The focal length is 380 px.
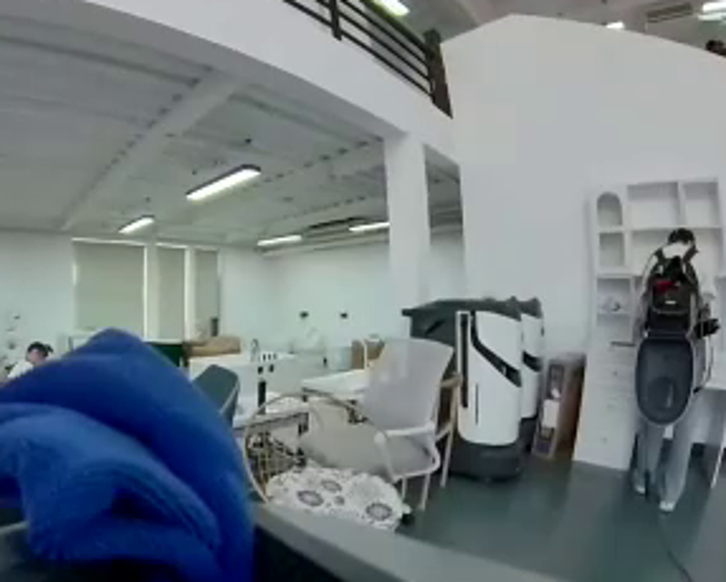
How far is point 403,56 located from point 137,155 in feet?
8.603

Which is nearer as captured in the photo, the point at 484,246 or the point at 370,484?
the point at 370,484

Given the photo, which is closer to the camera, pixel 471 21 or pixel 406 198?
pixel 406 198

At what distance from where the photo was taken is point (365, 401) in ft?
6.242

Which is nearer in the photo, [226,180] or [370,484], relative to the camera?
[370,484]

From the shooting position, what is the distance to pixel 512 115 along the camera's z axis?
11.281 ft

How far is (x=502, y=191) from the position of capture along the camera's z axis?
3.475 metres

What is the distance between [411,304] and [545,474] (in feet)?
4.686

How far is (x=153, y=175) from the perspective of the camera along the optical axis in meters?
3.813

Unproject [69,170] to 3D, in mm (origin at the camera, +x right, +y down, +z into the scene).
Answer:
(-2973, -1392, 3155)

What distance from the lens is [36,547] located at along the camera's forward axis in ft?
0.143

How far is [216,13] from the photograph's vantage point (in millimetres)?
1618

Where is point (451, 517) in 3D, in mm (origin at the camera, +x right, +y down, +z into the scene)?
(509, 1100, 1846)

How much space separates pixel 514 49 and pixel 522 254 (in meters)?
1.852

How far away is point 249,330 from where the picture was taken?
6256 millimetres

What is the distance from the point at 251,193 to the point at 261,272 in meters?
1.842

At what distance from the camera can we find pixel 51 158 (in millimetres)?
2773
